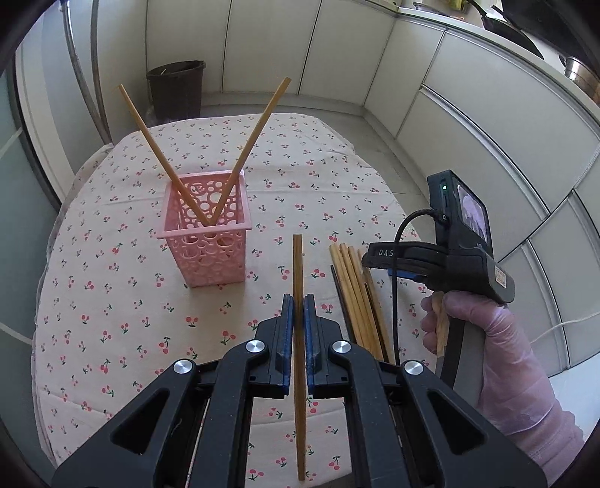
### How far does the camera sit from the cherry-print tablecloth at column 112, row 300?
20.2 cm

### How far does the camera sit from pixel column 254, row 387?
6.7 cm

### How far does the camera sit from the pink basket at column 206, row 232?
16.6 cm

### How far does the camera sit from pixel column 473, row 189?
60.9 cm

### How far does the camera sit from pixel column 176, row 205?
19.5 cm

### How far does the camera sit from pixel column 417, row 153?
85.2 cm

